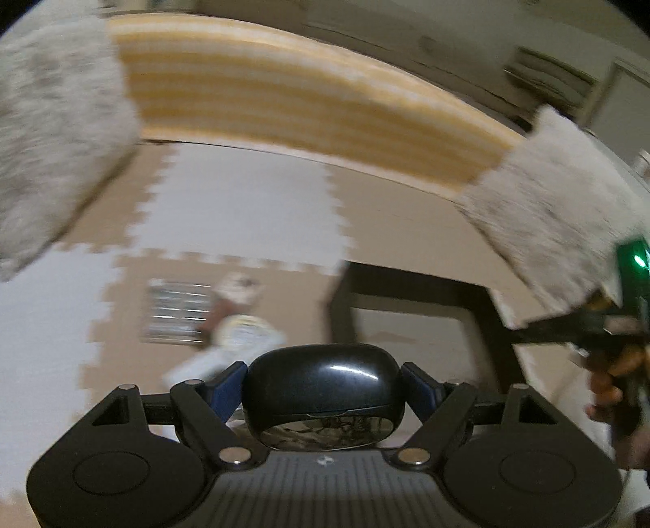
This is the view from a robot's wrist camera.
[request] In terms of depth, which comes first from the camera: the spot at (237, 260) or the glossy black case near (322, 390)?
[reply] the glossy black case near (322, 390)
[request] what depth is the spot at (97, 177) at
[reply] 0.296 m
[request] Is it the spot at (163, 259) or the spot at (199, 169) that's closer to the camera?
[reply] the spot at (163, 259)
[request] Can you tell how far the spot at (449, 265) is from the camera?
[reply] 0.465 m
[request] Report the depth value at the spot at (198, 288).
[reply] 0.294 m
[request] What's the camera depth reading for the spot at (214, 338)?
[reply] 0.254 m
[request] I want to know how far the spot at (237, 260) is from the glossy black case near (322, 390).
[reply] 0.250 m
